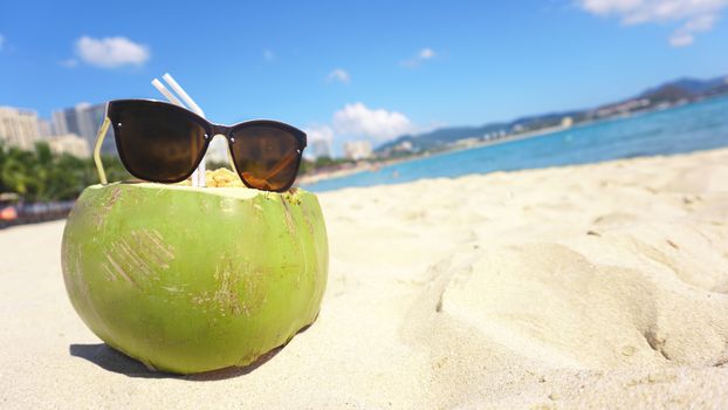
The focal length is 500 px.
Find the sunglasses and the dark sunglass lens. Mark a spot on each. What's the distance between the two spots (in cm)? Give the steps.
Sunglasses: at (190, 139), depth ~ 34.5 cm
Dark sunglass lens: at (157, 141), depth ~ 33.7 cm
Offset in the image plane ~ 2.0 cm
Depth offset = 34.5 - 33.7 = 0.8 cm
Distance = sqrt(offset in the image plane**2 + depth offset**2) = sqrt(2.0**2 + 0.8**2) = 2.2 cm
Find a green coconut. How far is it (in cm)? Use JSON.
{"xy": [196, 270], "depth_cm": 30.7}
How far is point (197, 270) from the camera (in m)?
0.307
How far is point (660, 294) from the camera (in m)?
0.382
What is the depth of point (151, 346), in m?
0.319
